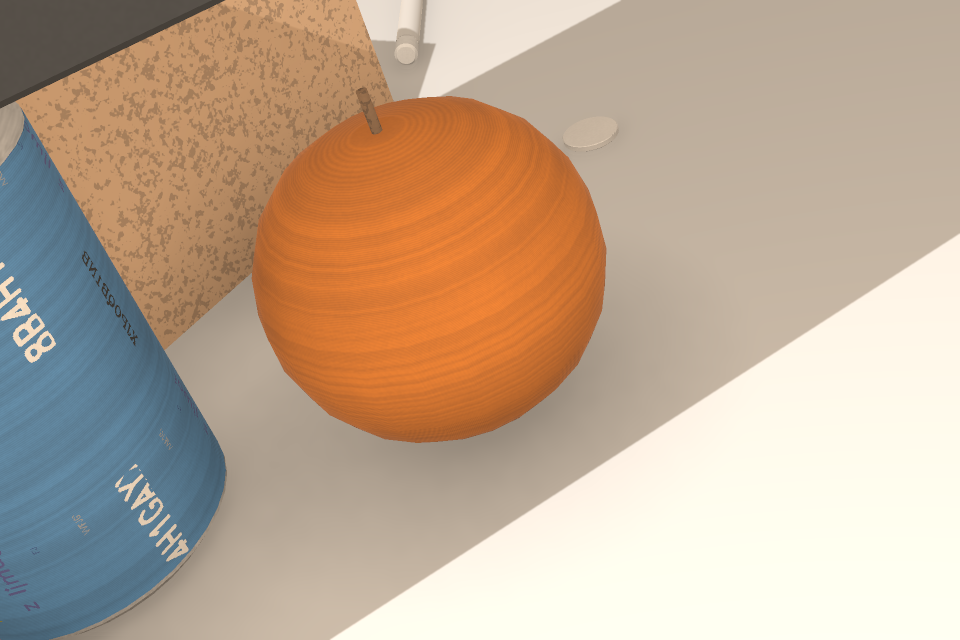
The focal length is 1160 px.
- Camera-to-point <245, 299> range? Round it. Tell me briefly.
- The z-distance from the camera to point <245, 299> is 0.36 m.
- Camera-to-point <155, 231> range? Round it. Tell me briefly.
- The z-distance from the camera to point <155, 231> is 0.34 m.
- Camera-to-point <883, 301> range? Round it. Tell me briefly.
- The z-distance from the camera to point <883, 301> is 0.28 m.
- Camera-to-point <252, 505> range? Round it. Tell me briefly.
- The z-distance from the camera to point <252, 505> is 0.29 m.
